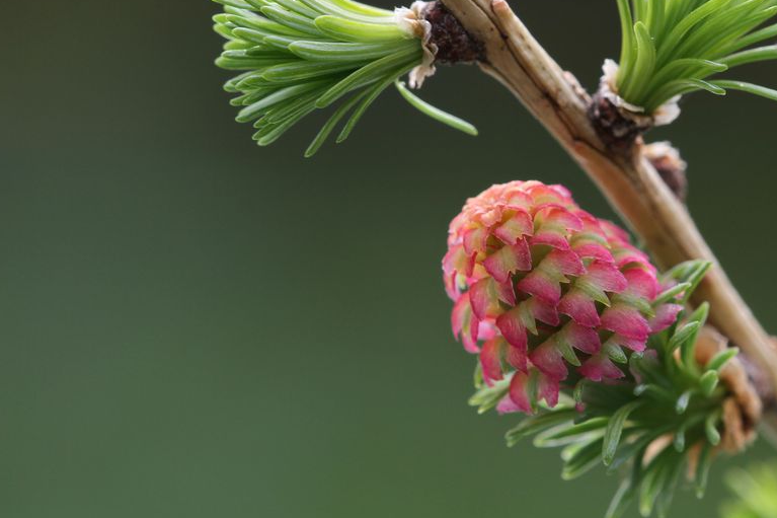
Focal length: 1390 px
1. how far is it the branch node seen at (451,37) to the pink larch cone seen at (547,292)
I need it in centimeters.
1.6 cm
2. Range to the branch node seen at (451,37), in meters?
0.080 m
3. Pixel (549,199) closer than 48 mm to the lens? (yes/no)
no
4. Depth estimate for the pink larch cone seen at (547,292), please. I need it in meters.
0.077 m
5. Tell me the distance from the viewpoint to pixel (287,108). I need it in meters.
0.079 m
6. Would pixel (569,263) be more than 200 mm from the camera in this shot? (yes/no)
no
